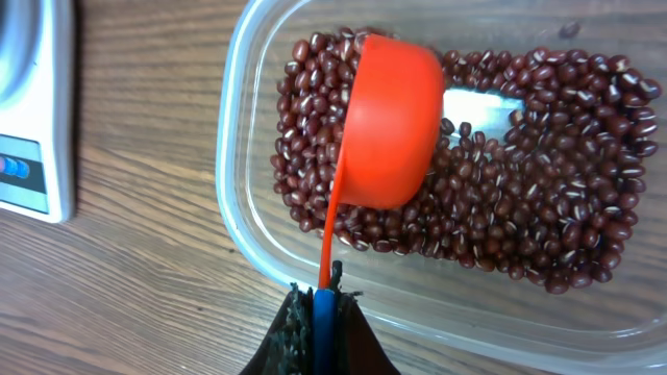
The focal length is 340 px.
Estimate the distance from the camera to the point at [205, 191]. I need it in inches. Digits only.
8.6

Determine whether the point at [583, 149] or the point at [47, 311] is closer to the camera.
point at [583, 149]

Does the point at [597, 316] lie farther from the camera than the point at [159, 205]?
No.

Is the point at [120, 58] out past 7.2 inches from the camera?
Yes.

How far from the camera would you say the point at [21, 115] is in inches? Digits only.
9.4

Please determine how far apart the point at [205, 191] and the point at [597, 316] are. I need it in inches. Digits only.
8.7

